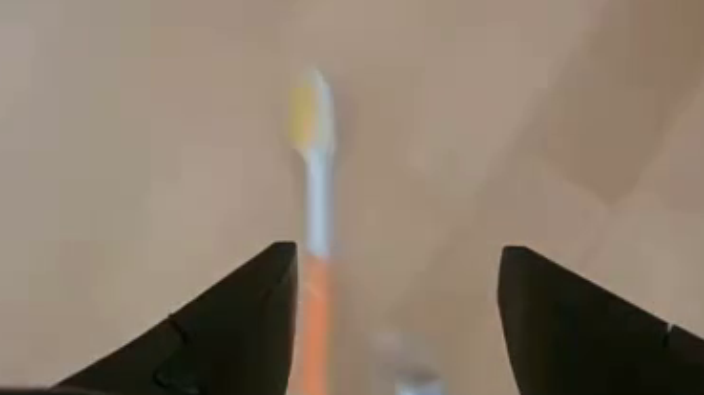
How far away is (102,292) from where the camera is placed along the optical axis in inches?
9.02

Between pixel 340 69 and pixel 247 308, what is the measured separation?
175 millimetres

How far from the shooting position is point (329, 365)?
22.9cm

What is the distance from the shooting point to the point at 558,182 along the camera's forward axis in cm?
23.9

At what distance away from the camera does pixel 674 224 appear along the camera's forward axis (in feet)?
0.78

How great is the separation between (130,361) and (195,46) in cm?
19.6

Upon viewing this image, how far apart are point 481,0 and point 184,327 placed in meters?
0.21

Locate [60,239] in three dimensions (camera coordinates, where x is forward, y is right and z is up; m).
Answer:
(0.231, -0.110, -0.016)

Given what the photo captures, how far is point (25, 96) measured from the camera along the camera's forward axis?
0.24 meters

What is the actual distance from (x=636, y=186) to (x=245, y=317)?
20.5cm

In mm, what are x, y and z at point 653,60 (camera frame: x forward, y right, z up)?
(245, 120, 55)

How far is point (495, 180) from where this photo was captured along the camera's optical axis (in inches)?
9.39

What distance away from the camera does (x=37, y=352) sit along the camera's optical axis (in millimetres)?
226

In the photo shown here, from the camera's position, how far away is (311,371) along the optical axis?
0.23 meters

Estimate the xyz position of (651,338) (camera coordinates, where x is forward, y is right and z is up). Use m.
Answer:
(0.073, 0.035, -0.016)

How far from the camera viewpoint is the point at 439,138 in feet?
0.79

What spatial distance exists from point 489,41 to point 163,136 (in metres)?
0.13

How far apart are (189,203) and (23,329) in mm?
76
